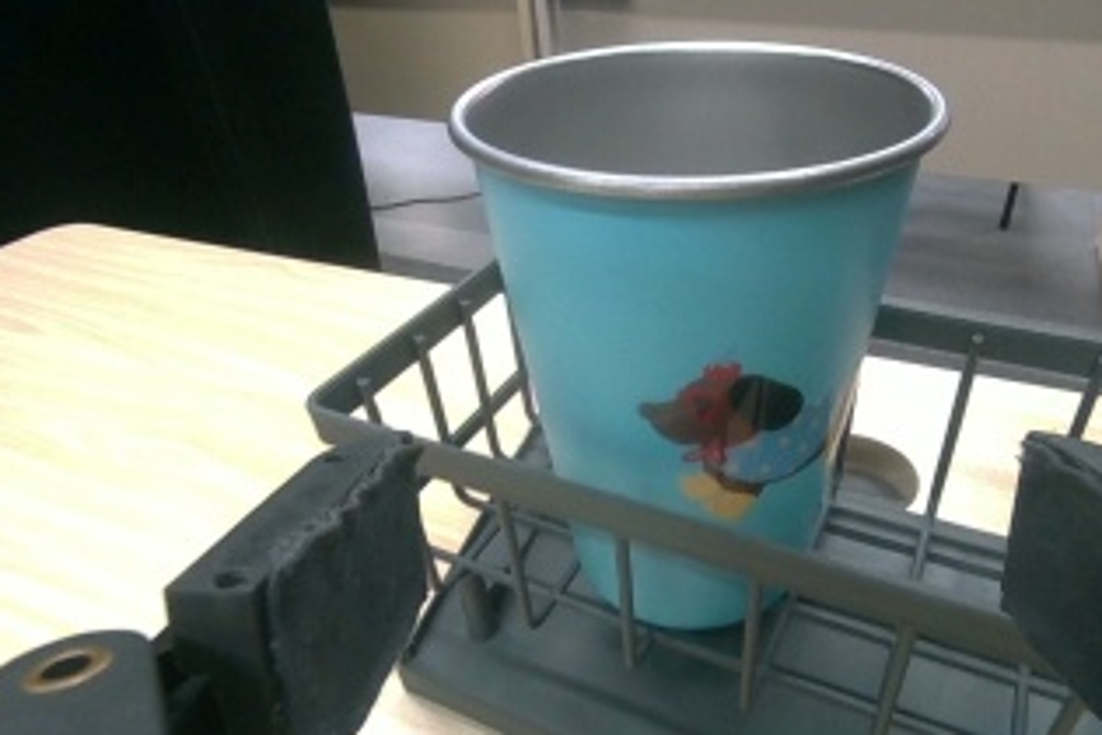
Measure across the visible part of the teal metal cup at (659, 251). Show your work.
Physical size ≈ 7.0 cm
Endpoints: (485, 199), (871, 314)
Size in the image = sqrt((871 - 485)^2 + (314 - 199)^2) = 403 px
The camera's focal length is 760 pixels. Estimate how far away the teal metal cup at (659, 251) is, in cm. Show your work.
Depth = focal length * physical size / size in the image = 760 * 7.0 / 403 = 13.2 cm
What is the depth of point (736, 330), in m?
0.122
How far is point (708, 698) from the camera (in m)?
0.197
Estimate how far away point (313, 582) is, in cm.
6.4
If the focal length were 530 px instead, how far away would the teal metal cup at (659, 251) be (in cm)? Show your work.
Depth = focal length * physical size / size in the image = 530 * 7.0 / 403 = 9.2 cm
